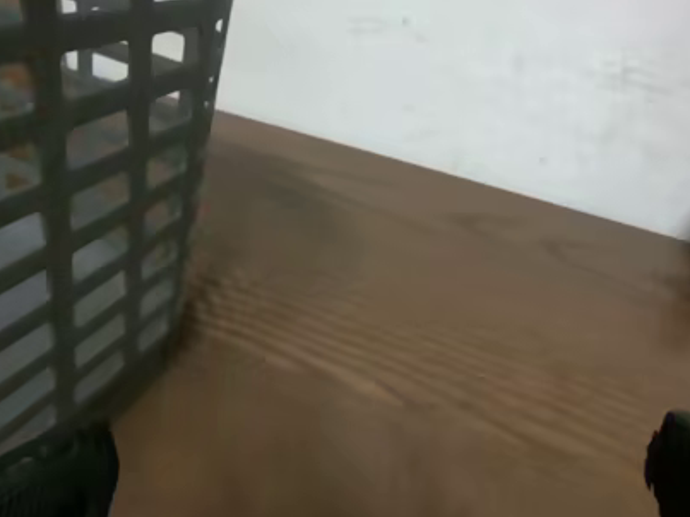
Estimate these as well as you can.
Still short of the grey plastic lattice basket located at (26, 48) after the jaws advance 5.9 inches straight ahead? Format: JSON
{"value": false}
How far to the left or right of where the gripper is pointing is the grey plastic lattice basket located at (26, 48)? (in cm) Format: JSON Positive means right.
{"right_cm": -8.6}
